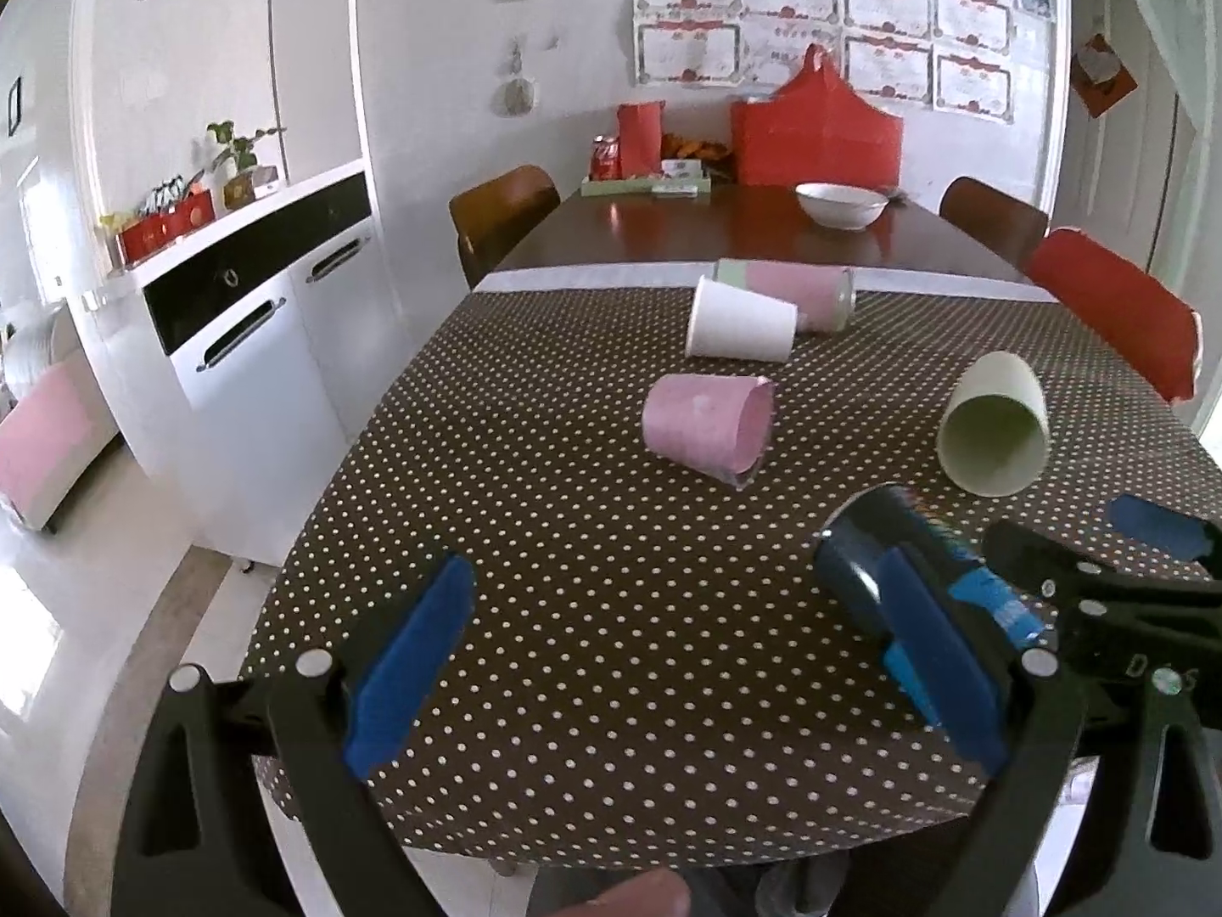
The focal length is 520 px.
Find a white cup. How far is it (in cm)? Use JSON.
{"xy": [737, 324], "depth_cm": 43.0}
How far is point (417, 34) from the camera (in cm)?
107.2
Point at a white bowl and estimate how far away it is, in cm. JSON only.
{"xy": [836, 205], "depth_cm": 81.5}
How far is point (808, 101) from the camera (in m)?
1.03
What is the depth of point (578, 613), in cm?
25.6
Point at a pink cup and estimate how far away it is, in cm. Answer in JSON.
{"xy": [713, 424], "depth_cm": 30.6}
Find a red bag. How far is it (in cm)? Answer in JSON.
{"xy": [817, 132], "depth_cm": 107.6}
